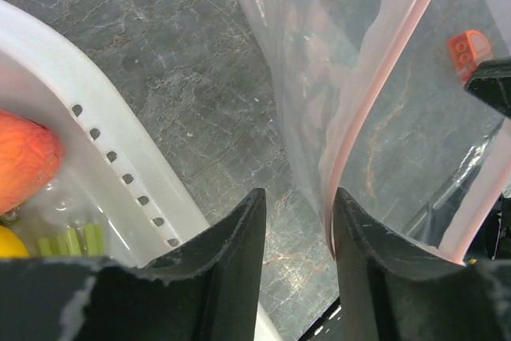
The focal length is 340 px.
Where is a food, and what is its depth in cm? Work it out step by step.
Location: (15, 149)
Edges: (15, 115), (15, 206)
Size in pixels = 206 - 115 = 91 px
Actual size: about 5.6 cm
Distance from the camera = focal length * actual size / size in pixels = 340 * 5.6 / 91 = 20.9 cm
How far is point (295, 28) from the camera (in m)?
0.352
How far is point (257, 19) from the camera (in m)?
0.335
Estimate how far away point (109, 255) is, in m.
0.268
